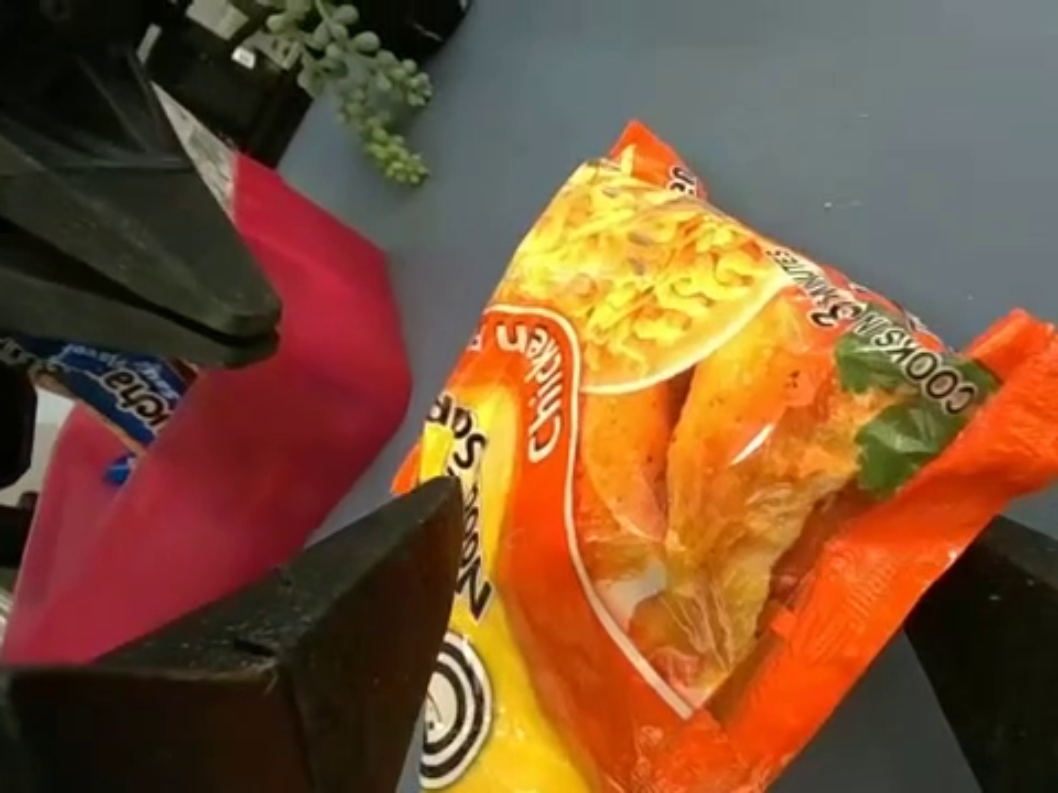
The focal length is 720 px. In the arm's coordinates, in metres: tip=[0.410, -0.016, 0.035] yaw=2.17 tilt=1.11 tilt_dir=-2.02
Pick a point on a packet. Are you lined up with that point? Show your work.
Packet: at (737, 459)
Where the gripper would land if it went straight down: (687, 513)
Gap right in the image ≈ 0.016 m
Gap up in the image ≈ 0.001 m
Image right, in the arm's axes = (cos(yaw), sin(yaw)) = (cos(2.17), sin(2.17)) = (-0.564, 0.826)
Image up, in the arm's axes = (-sin(yaw), cos(yaw)) = (-0.826, -0.564)
Move = gap right × image right + gap up × image up = 0.016 × (-0.564, 0.826) + 0.001 × (-0.826, -0.564) = (-0.010, 0.013) m
New position = tip + move = (0.410, -0.016) + (-0.010, 0.013) = (0.400, -0.003) m
Length of the move = √((-0.010)² + 0.013²) = 0.016 m
Lined up (within 0.02 m)? 0.016 < 0.02, so yes
